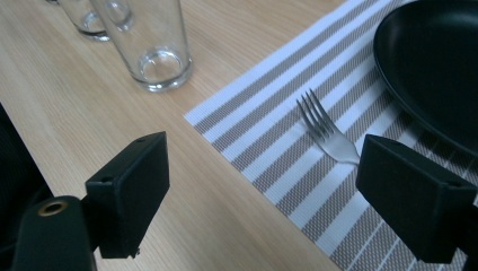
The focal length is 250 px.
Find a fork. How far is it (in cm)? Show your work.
Position in the image: (326, 131)
Edge pixels: (300, 98), (349, 163)
Span in pixels = sqrt((349 - 300)^2 + (163 - 98)^2) = 81 px
True span: about 7.0 cm
Distance = focal length * true span / span in pixels = 250 * 7.0 / 81 = 21.6 cm
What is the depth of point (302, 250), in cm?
15.5
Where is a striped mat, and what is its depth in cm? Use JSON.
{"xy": [271, 153], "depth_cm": 19.2}
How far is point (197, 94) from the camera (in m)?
0.224
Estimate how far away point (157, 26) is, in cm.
17.3
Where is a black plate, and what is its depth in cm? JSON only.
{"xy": [440, 68], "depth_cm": 23.2}
